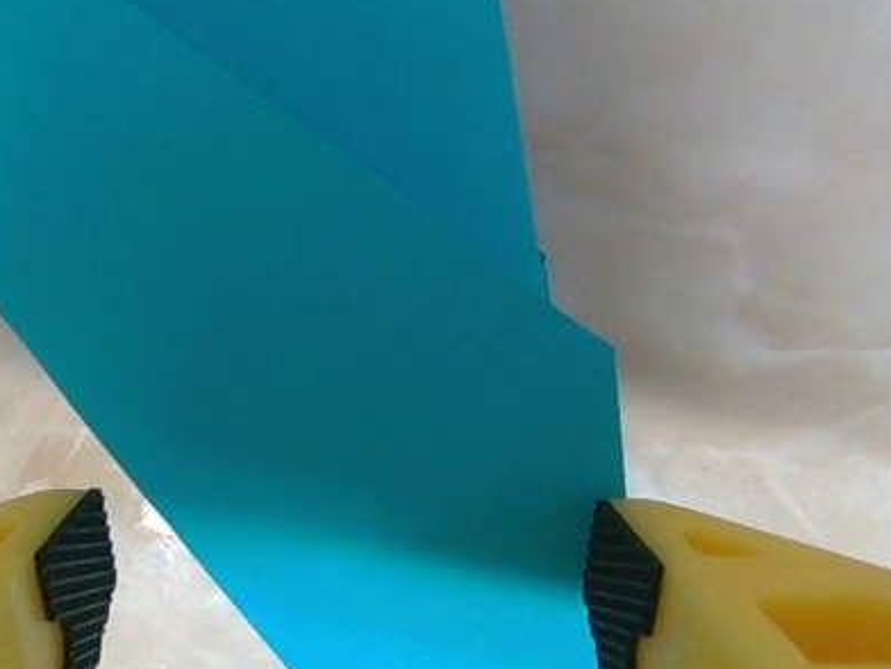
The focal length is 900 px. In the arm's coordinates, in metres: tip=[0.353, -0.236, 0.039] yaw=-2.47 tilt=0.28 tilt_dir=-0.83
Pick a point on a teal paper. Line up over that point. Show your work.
Teal paper: pixel (369, 426)
Spot straight below the gripper: (350, 505)
Error right in the image ≈ 0.002 m
Error up in the image ≈ 0.010 m
Image right, in the arm's axes = (cos(yaw), sin(yaw)) = (cos(-2.47), sin(-2.47)) = (-0.783, -0.622)
Image up, in the arm's axes = (-sin(yaw), cos(yaw)) = (0.622, -0.783)
Move = error right × image right + error up × image up = 0.002 × (-0.783, -0.622) + 0.010 × (0.622, -0.783) = (0.005, -0.009) m
Goal = tip + move = (0.353, -0.236) + (0.005, -0.009) = (0.358, -0.245) m
Length of the move = √(0.005² + (-0.009)²) = 0.010 m
Lined up already (within 0.02 m)? 0.010 < 0.02, so yes
